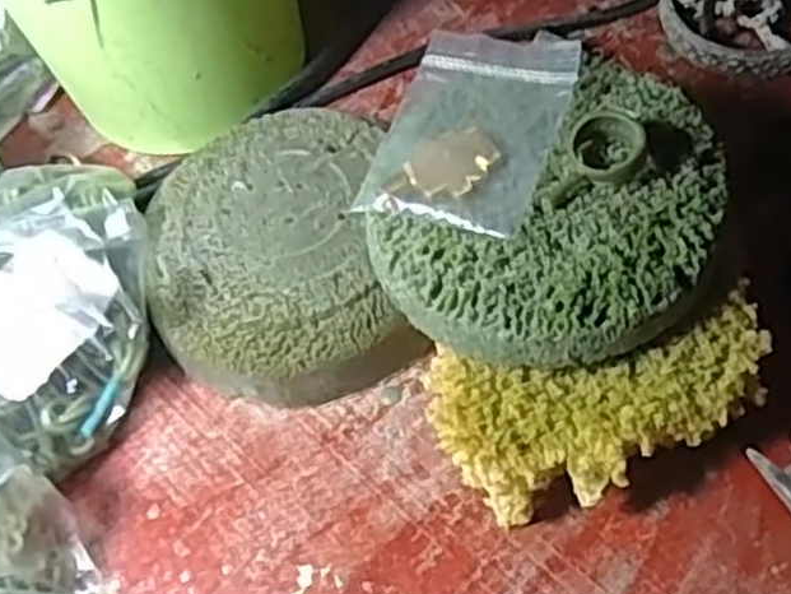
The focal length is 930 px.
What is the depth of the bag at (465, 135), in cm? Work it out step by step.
Opposite edges: (541, 32), (465, 230)
Real span ≈ 6.3 cm
Span in pixels = √((541 - 465)² + (230 - 32)²) = 212 px
Depth = focal length · real span / span in pixels = 930 · 6.3 / 212 = 27.6 cm
